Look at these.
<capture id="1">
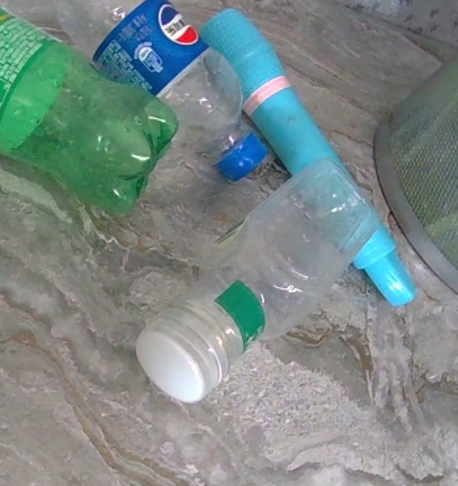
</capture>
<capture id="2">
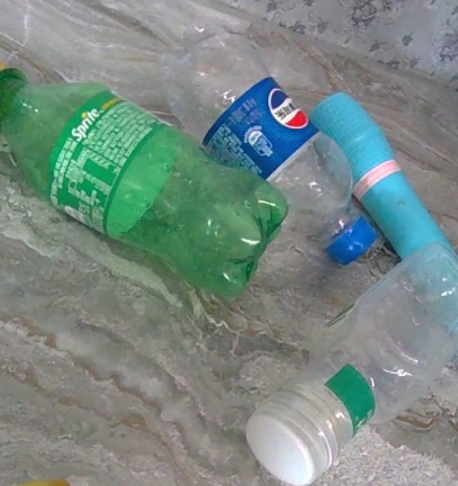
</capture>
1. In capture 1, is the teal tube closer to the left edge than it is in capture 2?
yes
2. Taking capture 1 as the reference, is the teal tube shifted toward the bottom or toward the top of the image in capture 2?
toward the bottom
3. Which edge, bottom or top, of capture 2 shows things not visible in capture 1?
top
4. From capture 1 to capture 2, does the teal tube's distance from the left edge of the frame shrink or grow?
grow
